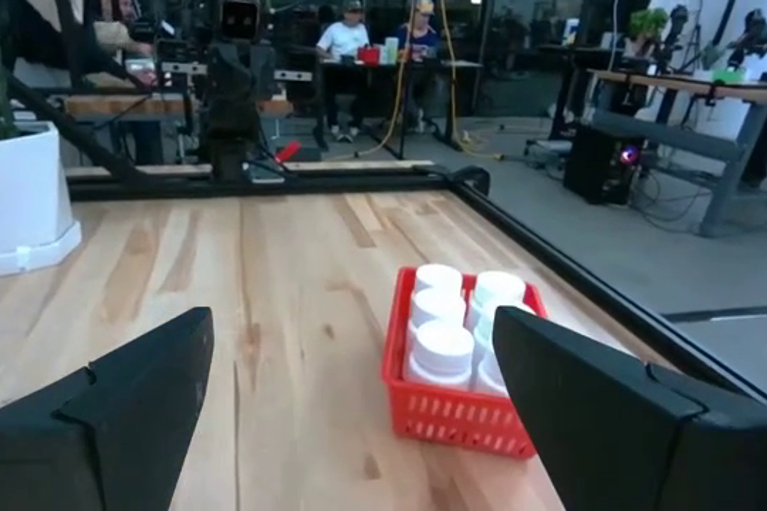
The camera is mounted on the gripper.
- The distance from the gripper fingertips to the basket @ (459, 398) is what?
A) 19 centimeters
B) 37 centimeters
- A
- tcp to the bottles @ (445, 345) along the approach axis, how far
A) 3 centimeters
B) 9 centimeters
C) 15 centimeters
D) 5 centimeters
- C
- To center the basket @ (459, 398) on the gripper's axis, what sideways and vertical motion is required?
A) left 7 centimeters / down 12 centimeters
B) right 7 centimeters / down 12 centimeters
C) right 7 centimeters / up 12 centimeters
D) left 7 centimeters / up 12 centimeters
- B
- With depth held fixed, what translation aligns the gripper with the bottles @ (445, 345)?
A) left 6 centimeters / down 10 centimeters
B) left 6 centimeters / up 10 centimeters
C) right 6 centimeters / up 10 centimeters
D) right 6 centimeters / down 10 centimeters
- D
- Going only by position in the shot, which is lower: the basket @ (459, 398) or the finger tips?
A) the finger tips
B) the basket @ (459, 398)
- B
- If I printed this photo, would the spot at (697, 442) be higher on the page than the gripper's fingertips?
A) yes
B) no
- B
